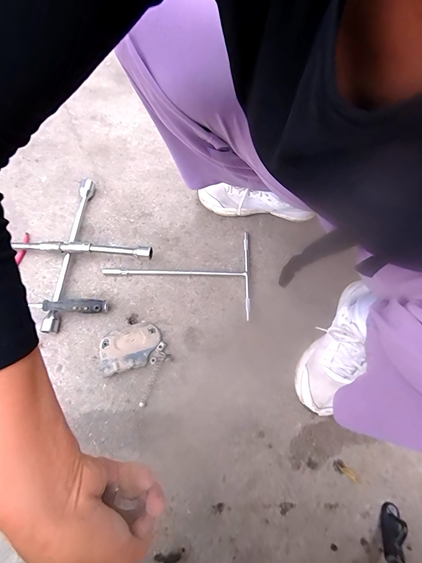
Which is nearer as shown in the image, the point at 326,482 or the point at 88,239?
the point at 326,482

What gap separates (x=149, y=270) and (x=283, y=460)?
41.2 centimetres

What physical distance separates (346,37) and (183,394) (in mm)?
508

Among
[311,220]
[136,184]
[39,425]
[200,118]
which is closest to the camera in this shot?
[39,425]

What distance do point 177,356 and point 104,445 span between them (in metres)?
0.183

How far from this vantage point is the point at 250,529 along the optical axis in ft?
1.566

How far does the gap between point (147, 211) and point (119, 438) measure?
0.445 meters

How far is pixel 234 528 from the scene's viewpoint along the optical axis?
47.6cm

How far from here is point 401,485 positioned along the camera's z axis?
505mm

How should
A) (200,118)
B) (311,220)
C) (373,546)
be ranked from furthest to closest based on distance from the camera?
(311,220), (373,546), (200,118)

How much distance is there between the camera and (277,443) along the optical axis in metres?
0.518

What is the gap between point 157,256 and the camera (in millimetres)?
631

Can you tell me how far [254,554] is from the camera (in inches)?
18.41

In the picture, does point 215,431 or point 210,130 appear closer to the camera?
point 210,130

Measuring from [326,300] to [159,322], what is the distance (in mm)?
328

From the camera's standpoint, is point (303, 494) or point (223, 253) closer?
point (303, 494)

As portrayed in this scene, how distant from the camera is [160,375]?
0.539m

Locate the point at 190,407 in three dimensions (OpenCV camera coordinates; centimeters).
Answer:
(-3.6, 21.5, 52.8)

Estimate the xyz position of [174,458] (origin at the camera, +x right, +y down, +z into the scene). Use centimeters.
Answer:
(-6.0, 28.7, 50.2)

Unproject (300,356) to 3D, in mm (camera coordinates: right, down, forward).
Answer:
(163, 136, 568)

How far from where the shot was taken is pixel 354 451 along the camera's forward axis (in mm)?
518

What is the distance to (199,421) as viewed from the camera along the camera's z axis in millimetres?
523

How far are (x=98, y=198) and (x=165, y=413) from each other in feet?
1.555
